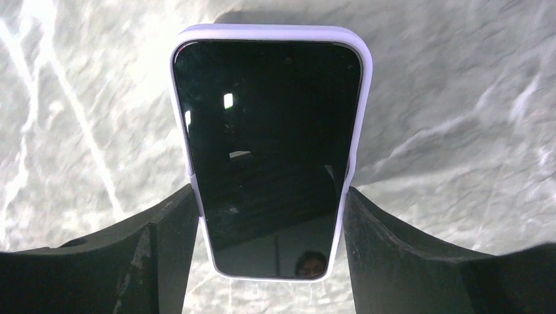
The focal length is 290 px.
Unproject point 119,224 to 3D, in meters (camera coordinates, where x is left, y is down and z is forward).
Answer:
(0.054, 0.023, 0.092)

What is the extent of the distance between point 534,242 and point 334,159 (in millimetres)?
136

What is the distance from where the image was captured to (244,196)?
137mm

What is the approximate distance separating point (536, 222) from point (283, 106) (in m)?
0.155

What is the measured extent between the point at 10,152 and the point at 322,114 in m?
0.196

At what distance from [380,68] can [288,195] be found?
7.0 cm

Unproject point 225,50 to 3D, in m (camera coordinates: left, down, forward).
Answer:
(0.020, -0.037, 0.101)

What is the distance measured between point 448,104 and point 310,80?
6.7 cm

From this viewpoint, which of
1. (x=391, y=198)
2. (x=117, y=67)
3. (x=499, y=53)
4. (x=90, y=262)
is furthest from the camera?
(x=391, y=198)

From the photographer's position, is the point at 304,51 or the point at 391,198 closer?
the point at 304,51

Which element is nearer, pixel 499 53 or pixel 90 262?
pixel 90 262

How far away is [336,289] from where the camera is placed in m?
0.206

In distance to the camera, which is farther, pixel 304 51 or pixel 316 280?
pixel 316 280

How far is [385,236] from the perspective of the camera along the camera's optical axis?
3.25 inches

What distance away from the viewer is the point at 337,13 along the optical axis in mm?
113

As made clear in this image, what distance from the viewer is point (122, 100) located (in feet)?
0.479

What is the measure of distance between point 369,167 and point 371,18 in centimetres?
7.2

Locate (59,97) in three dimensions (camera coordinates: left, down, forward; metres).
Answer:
(0.119, -0.031, 0.150)

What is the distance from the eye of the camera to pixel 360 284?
109 mm

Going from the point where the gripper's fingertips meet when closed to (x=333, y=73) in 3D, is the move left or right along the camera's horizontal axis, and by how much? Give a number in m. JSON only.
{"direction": "right", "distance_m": 0.024}

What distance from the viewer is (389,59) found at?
0.392 feet

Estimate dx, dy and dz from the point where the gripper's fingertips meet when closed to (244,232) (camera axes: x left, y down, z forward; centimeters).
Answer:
(1.5, 2.2, 0.1)

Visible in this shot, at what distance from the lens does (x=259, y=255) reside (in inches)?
6.32

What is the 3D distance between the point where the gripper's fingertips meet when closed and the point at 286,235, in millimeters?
25

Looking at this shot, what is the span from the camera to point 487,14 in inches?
4.20

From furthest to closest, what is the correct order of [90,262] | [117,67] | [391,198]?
[391,198], [117,67], [90,262]

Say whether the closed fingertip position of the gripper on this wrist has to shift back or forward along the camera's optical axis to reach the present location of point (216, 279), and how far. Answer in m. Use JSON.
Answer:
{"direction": "forward", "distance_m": 0.068}
